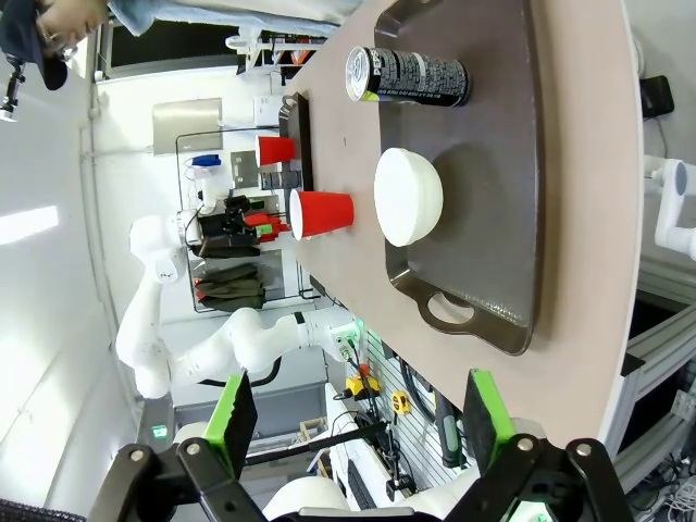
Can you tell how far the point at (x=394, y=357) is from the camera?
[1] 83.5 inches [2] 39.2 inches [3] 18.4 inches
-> [2]
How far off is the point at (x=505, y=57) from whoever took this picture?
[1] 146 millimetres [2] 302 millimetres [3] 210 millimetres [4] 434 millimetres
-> [2]
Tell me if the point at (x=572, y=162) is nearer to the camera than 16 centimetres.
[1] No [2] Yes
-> [1]
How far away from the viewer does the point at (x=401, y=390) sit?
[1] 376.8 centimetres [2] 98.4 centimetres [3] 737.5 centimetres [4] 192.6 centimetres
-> [2]
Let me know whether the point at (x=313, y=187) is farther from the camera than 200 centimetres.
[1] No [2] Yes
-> [1]
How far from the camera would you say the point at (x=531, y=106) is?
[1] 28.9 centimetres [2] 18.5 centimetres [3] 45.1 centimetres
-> [1]
